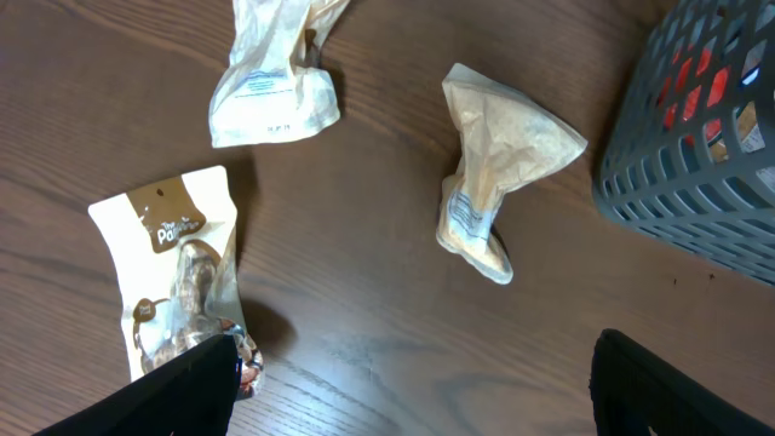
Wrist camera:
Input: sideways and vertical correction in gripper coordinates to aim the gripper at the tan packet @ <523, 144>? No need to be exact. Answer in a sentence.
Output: To line the gripper up with the tan packet @ <523, 144> in its own frame, it should move 0.13 m right and 0.03 m down.
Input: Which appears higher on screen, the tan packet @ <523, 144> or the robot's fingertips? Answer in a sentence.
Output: The tan packet @ <523, 144> is higher in the shot.
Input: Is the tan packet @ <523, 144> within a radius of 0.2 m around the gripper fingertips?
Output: no
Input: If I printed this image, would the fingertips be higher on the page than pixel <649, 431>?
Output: Yes.
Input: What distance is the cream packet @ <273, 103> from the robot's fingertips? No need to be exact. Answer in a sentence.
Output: The fingertips are 0.32 m from the cream packet @ <273, 103>.
